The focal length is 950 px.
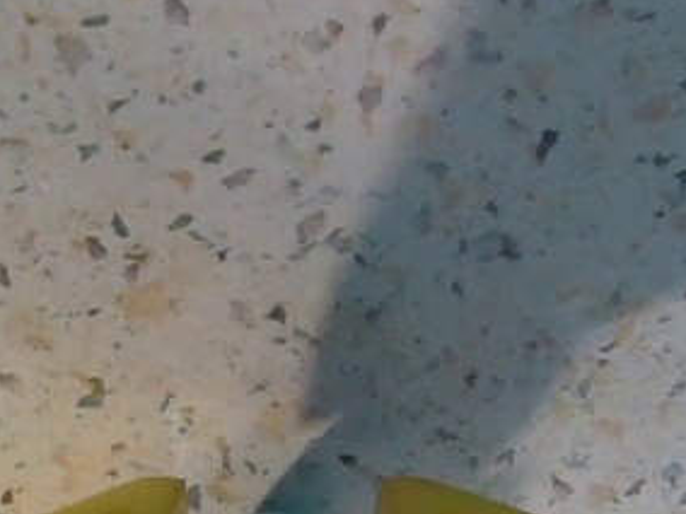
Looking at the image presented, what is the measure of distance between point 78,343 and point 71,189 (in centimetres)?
1.6

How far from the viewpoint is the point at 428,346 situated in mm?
104

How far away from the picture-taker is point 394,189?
0.096 metres

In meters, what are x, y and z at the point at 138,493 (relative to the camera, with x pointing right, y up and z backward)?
(-0.019, -0.021, -0.086)

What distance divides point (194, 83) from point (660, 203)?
0.053m

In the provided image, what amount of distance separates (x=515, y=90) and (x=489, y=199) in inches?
0.46

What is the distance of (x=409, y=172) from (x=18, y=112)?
38 millimetres

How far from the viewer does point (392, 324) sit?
102mm

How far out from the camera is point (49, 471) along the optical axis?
0.318 feet

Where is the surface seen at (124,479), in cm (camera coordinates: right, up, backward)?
(-2.3, -2.3, -10.0)

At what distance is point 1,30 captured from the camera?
0.079 m

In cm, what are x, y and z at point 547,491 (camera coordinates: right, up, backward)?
(2.4, -2.8, -11.7)

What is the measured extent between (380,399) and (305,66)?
3.8cm

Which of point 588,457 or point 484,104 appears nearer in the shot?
point 484,104

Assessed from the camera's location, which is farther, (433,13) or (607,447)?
(607,447)

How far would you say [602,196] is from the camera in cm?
10.4

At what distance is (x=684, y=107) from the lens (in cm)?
10.2

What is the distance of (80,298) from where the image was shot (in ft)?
0.298

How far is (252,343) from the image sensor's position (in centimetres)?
9.8
